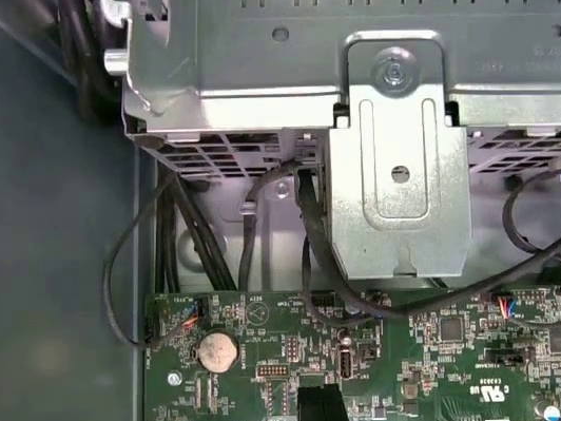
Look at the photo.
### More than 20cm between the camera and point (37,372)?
No.

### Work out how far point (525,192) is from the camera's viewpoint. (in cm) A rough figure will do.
Approximately 24cm.

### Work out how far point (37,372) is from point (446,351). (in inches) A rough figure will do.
Looks like 7in.

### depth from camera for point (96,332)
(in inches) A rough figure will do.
I'd say 7in.

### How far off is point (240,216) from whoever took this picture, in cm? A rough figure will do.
Roughly 24cm from the viewpoint.

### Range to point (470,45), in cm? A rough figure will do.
Approximately 15cm.

